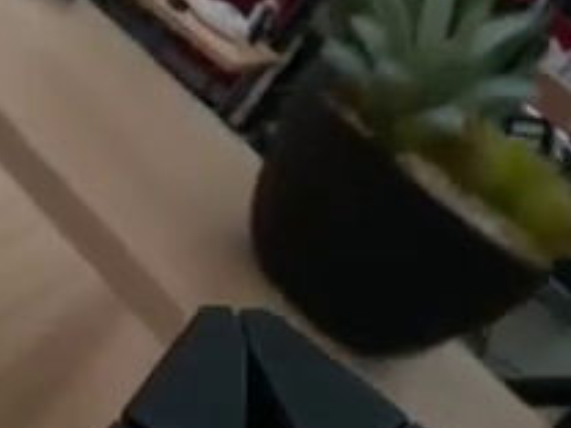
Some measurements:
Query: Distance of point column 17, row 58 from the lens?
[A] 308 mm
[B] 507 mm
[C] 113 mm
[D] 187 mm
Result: [A]
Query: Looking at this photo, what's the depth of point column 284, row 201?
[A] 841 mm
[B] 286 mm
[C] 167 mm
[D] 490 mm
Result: [B]
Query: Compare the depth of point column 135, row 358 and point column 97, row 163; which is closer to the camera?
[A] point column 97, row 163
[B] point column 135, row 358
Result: [A]
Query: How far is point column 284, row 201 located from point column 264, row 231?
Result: 15 mm
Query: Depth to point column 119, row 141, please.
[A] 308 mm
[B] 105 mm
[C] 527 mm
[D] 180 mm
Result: [A]
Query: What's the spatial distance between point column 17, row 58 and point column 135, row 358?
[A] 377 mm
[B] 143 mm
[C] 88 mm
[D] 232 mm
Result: [D]
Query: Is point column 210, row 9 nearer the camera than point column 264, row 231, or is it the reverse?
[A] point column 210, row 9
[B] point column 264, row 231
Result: [B]
